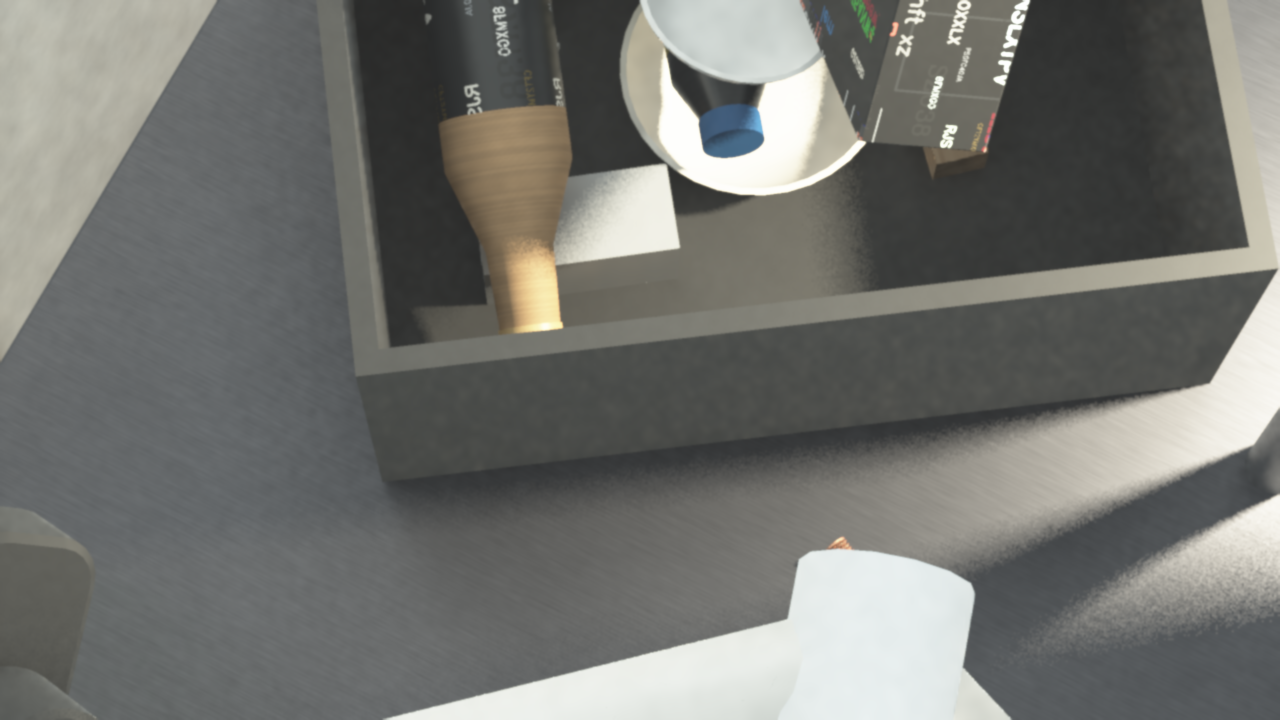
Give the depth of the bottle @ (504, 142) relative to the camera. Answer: The depth is 1.49 m.
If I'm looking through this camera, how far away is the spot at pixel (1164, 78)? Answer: Depth: 1.54 m.
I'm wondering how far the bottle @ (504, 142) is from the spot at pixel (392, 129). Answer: 0.13 m
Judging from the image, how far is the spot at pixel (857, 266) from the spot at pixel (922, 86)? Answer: 0.22 m
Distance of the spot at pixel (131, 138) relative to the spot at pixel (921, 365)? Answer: It's about 1.11 m.
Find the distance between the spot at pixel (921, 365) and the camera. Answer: Approximately 1.48 m.
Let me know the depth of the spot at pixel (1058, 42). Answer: I'd estimate 1.62 m.
